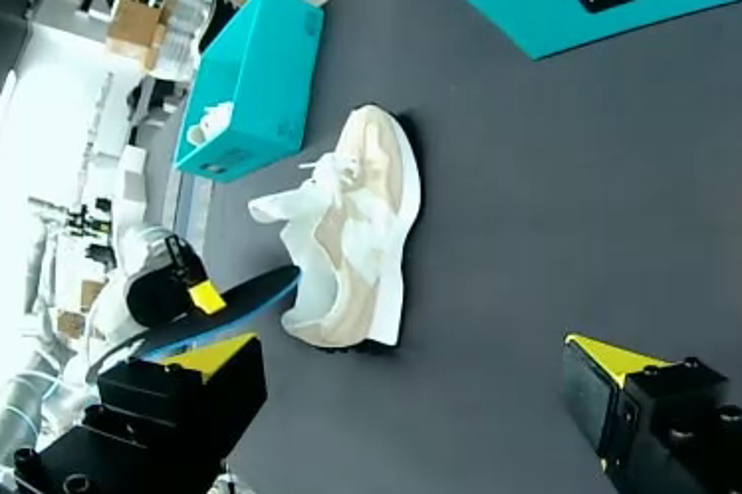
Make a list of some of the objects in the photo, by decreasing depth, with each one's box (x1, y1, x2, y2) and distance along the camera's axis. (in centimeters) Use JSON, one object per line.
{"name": "brown cardboard box", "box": [79, 280, 105, 311], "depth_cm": 334.8}
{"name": "brown cardboard box", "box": [56, 311, 85, 339], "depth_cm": 302.3}
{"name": "white beige sneaker", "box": [248, 105, 421, 349], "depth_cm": 41.6}

